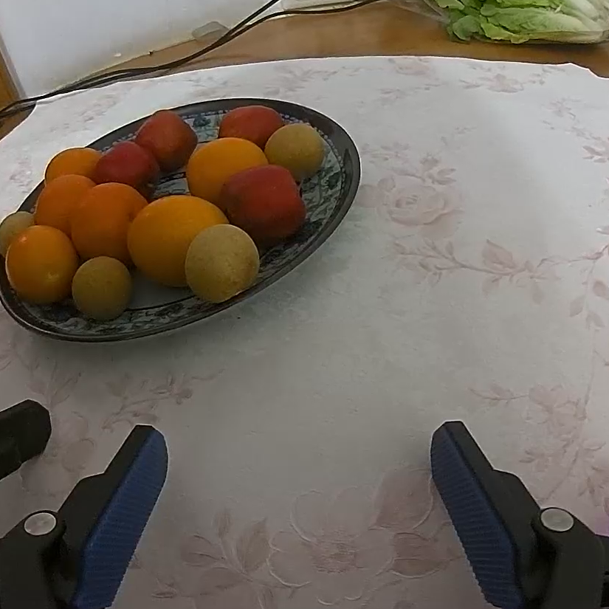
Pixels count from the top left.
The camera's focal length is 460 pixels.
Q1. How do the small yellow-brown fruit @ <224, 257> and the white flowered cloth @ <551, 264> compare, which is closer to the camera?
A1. Measured from the camera, the closer of the small yellow-brown fruit @ <224, 257> and the white flowered cloth @ <551, 264> is the small yellow-brown fruit.

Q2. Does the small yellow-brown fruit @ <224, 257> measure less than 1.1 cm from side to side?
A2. No

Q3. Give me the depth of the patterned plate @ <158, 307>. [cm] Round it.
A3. The depth of the patterned plate @ <158, 307> is 16 cm.

